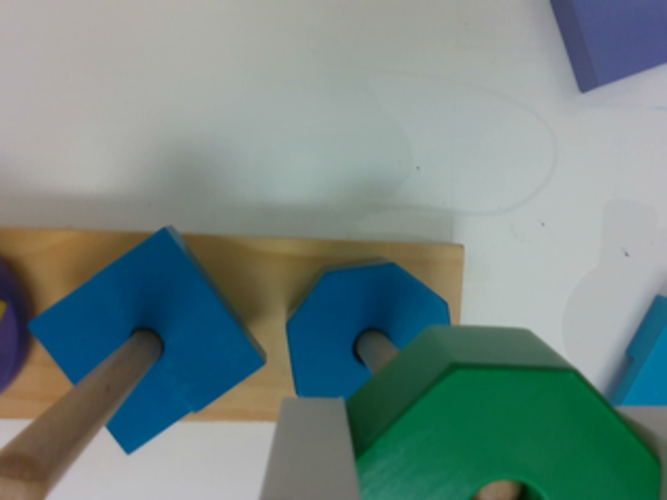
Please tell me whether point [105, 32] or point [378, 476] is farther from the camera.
Point [105, 32] is deeper.
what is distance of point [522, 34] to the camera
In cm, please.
Estimated at 31.4 centimetres.
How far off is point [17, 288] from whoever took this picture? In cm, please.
I'd say 28.1 centimetres.
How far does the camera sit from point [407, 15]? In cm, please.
Its depth is about 31.0 centimetres.
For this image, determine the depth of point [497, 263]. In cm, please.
The camera is 32.2 centimetres from point [497, 263].
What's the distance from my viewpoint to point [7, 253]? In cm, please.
Depth: 28.6 centimetres.
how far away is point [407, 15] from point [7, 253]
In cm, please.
21.5 centimetres or so.
